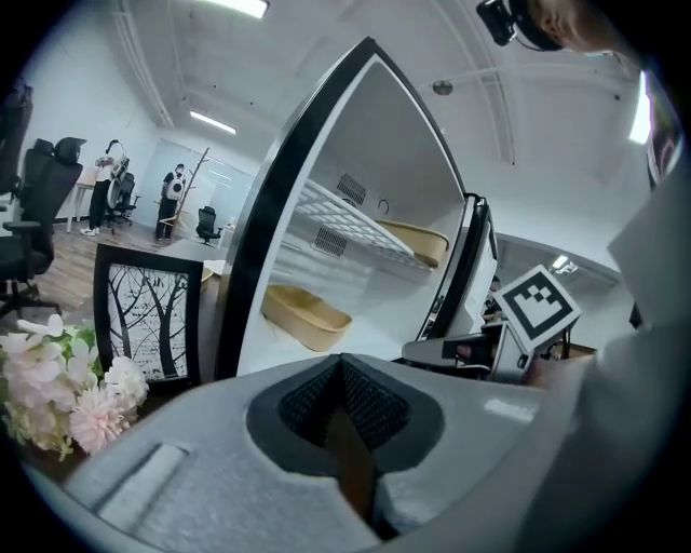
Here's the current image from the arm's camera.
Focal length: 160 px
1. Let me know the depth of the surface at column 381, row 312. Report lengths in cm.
45.8 centimeters
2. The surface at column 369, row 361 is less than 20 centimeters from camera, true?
yep
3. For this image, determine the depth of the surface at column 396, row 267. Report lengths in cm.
45.4 centimeters
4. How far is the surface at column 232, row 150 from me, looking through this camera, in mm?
2998 millimeters
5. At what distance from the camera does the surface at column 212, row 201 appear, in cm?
312.1 centimeters
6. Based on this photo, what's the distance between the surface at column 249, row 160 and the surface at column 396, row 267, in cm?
475.9 centimeters
